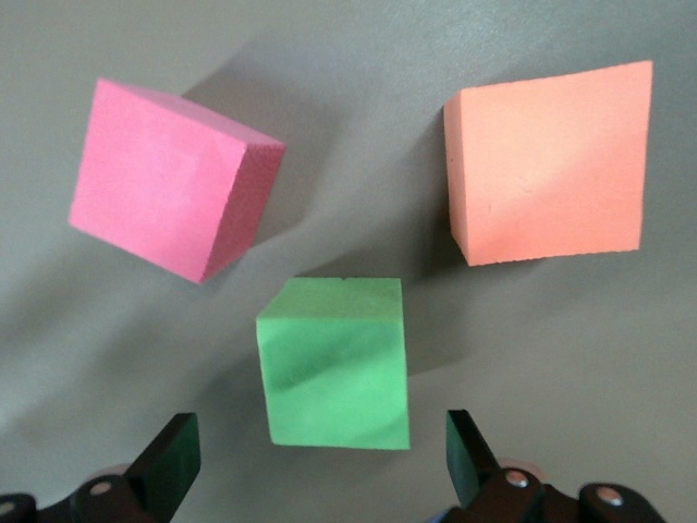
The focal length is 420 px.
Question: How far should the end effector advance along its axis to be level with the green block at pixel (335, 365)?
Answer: approx. 0.9 centimetres

